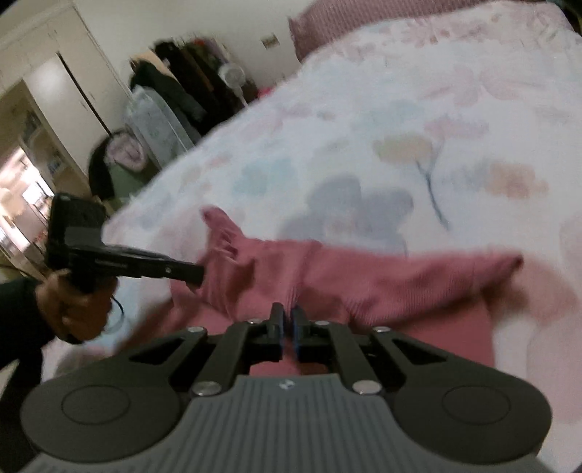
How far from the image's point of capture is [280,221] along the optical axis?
1.214 feet

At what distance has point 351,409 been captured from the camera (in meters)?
0.053

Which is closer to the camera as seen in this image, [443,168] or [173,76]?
[443,168]

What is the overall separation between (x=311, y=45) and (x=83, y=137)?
215.5 cm

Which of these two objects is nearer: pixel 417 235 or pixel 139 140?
pixel 417 235

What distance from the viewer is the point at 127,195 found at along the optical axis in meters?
1.918

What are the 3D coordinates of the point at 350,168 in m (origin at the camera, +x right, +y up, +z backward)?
(0.092, 0.112, -0.385)

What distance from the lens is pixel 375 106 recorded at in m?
0.539

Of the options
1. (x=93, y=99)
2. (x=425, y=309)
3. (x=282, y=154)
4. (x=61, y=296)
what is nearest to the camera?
(x=425, y=309)

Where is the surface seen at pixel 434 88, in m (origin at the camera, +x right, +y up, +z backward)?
(0.335, 0.357, -0.485)

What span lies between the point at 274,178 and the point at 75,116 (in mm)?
2581

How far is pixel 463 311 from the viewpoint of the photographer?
0.447ft

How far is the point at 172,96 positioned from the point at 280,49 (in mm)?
1128

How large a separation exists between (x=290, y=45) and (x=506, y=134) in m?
2.509

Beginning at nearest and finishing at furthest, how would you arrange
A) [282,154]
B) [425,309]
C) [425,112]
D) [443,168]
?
[425,309]
[443,168]
[425,112]
[282,154]

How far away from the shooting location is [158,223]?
24.22 inches

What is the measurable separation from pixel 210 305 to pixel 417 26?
1.594 m

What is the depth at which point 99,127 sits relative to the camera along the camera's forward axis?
194.3 centimetres

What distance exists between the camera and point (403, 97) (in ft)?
1.682

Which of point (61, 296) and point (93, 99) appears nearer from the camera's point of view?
point (61, 296)

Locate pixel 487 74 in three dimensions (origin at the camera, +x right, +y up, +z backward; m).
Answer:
(0.485, 0.415, -0.432)

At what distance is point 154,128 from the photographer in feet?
6.039

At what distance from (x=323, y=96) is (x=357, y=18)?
1.174 m
